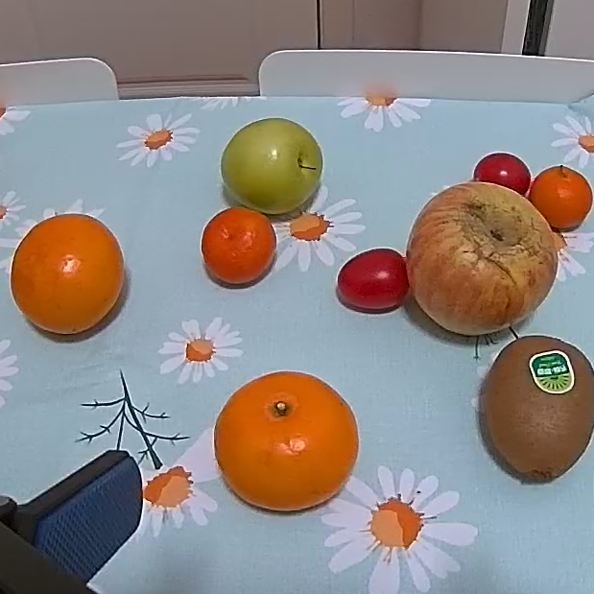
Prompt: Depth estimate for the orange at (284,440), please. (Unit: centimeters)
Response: 26.7 centimeters.

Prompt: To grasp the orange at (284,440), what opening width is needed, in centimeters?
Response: 5.7 centimeters.

